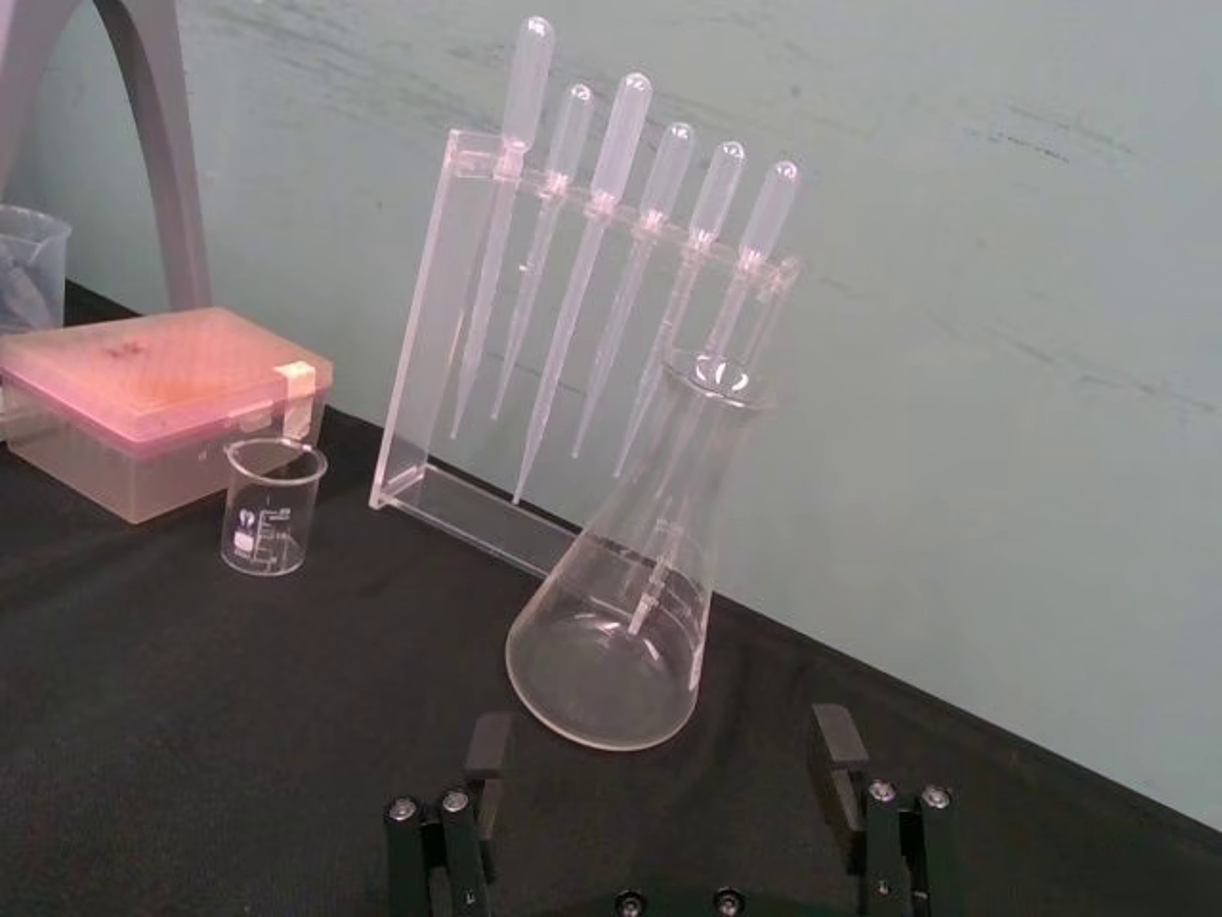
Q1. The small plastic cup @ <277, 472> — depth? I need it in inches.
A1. 12.9

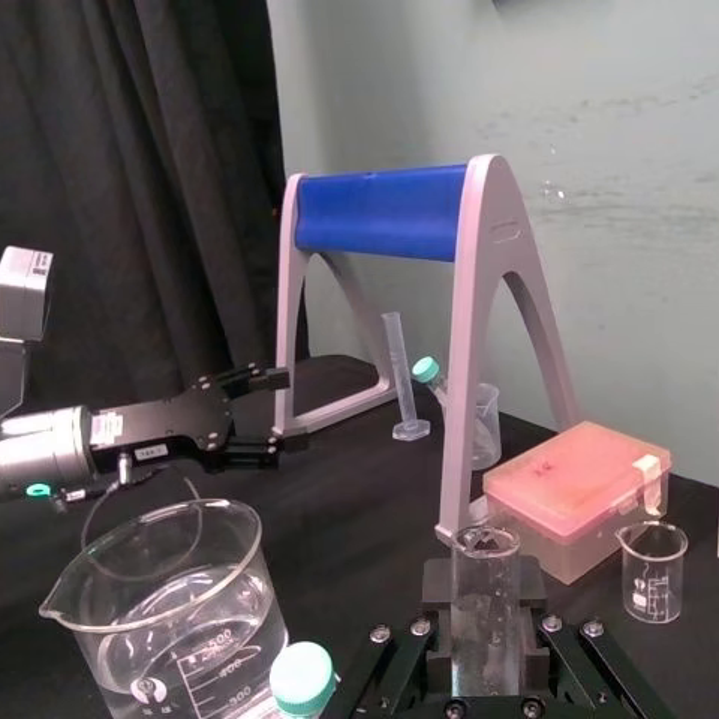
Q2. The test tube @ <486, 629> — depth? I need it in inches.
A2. 5.8

